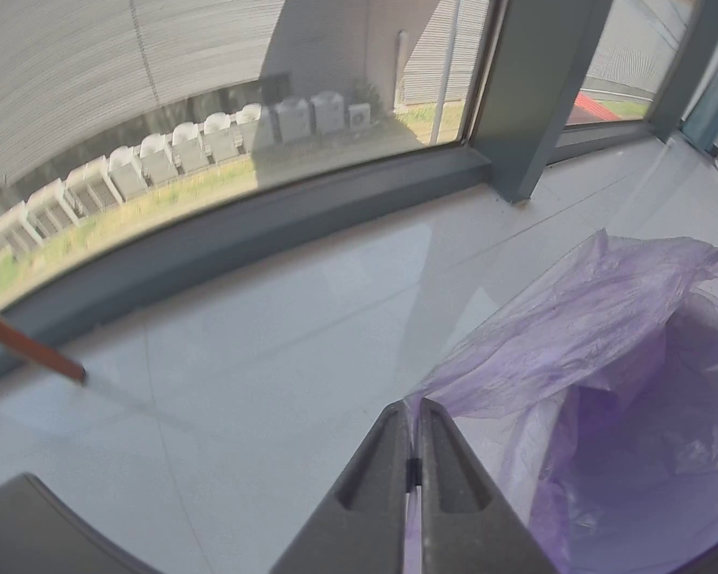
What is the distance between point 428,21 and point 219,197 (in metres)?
0.412

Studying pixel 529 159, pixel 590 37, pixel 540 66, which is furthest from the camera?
pixel 529 159

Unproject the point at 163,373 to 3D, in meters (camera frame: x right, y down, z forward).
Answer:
(-0.245, 0.109, 0.316)

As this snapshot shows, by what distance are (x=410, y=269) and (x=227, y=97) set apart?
1.122 ft

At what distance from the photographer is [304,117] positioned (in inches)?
14.52

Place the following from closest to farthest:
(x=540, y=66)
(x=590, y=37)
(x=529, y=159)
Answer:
1. (x=590, y=37)
2. (x=540, y=66)
3. (x=529, y=159)

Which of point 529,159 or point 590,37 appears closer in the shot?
point 590,37

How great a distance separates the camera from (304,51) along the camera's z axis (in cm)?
29.3

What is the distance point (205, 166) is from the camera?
36.1 centimetres

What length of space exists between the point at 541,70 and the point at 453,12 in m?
0.165

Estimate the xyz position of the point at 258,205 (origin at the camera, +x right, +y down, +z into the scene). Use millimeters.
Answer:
(-152, -119, 405)

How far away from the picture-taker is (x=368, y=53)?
32.3 centimetres

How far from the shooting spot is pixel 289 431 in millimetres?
286

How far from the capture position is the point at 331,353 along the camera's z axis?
335 millimetres

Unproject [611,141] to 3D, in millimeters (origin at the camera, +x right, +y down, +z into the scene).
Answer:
(878, -510, 670)

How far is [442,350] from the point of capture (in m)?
0.343

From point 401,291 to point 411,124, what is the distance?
0.990ft

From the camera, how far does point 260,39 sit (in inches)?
10.29

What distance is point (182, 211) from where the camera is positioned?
15.24 inches

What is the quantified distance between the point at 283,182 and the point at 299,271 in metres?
0.150

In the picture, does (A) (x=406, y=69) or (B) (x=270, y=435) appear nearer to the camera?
(B) (x=270, y=435)

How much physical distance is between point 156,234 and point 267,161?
0.199 m

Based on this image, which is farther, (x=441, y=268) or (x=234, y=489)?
(x=441, y=268)
